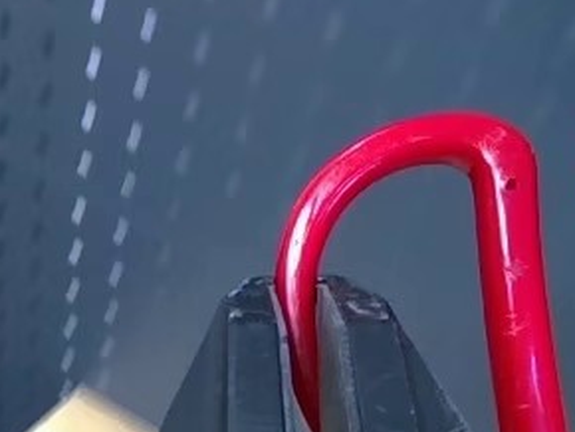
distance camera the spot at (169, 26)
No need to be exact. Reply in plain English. The spot at (169, 26) lies at roughly 29 centimetres from the camera.
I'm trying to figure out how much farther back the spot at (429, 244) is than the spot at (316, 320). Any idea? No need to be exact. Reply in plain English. Subtracting the depth of the spot at (316, 320) from that of the spot at (429, 244) gives 16 centimetres.
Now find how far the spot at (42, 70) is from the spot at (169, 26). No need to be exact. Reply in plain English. Measured in 3D, the distance from the spot at (169, 26) to the spot at (42, 70) is 7 centimetres.
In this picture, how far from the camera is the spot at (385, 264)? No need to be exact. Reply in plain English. The scene depth at the spot at (385, 264) is 29 centimetres.
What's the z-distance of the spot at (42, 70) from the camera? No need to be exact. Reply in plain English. The spot at (42, 70) sits 33 centimetres from the camera.
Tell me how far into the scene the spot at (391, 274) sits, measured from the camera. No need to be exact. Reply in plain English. The spot at (391, 274) lies at roughly 29 centimetres from the camera.
